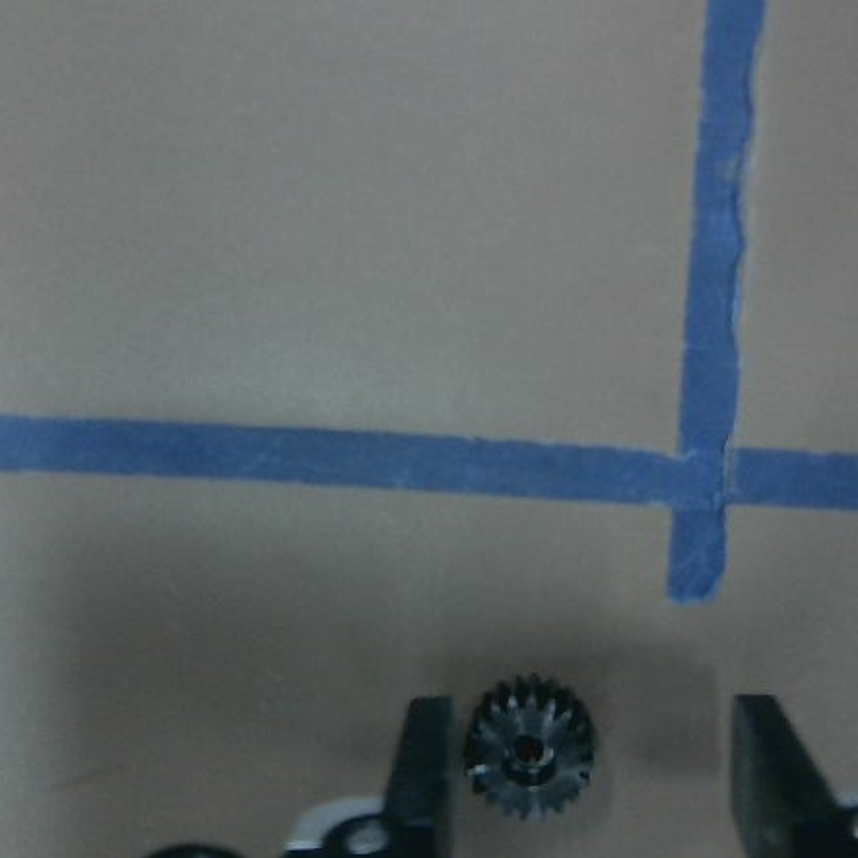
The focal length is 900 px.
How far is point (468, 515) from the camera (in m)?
0.159
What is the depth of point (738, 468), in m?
0.156
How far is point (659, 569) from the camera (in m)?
0.158
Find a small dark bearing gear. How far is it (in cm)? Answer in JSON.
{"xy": [530, 730], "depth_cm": 15.3}
